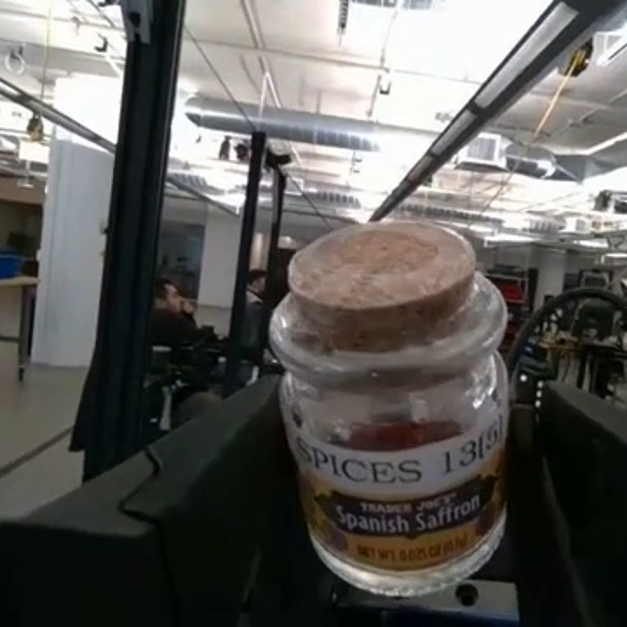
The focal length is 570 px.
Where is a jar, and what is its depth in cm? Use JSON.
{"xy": [387, 328], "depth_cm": 8.2}
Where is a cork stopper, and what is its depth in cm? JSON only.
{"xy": [378, 277], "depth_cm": 8.6}
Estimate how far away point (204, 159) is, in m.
5.350
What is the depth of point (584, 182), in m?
5.223
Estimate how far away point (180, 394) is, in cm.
207.9
